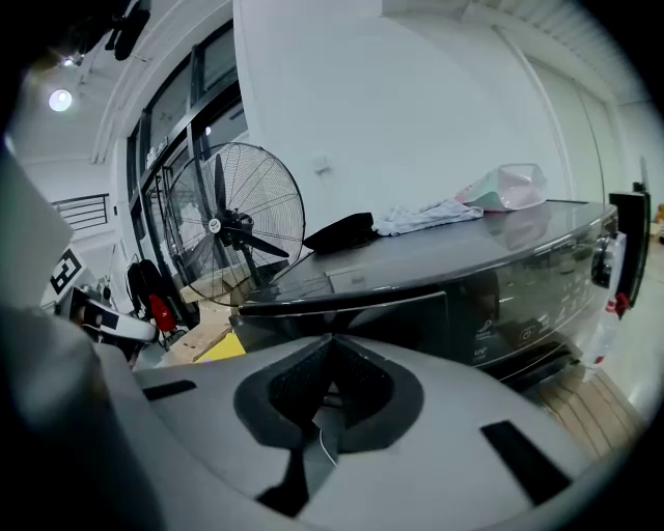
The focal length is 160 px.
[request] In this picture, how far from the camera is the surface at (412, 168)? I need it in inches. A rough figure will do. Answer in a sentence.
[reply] The surface at (412, 168) has a depth from the camera of 28 in.
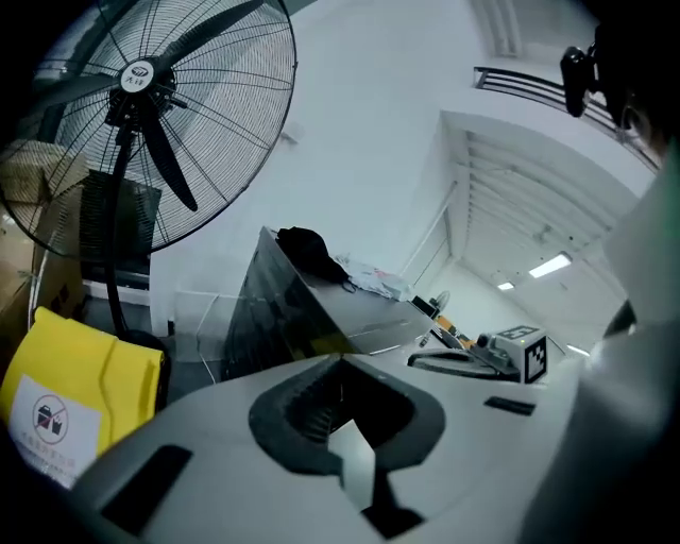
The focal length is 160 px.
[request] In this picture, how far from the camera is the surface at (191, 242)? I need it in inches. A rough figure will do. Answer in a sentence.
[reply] The surface at (191, 242) has a depth from the camera of 22 in.
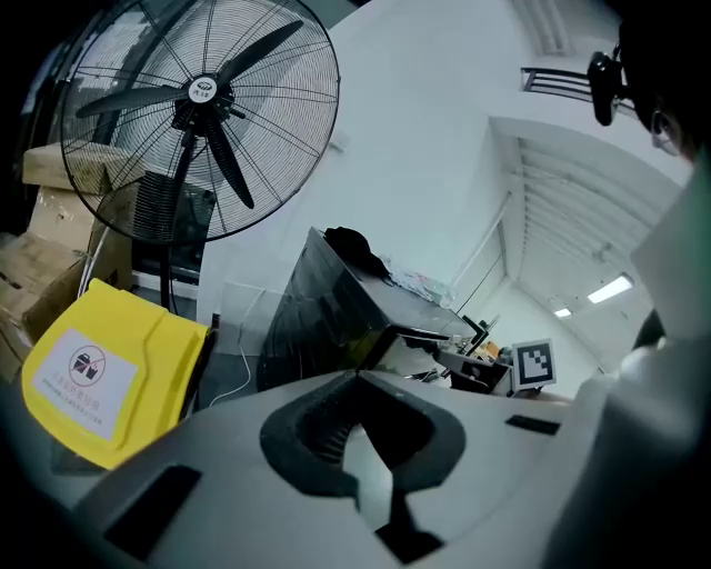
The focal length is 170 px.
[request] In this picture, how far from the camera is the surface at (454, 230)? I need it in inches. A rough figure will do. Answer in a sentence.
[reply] The surface at (454, 230) has a depth from the camera of 56 in.
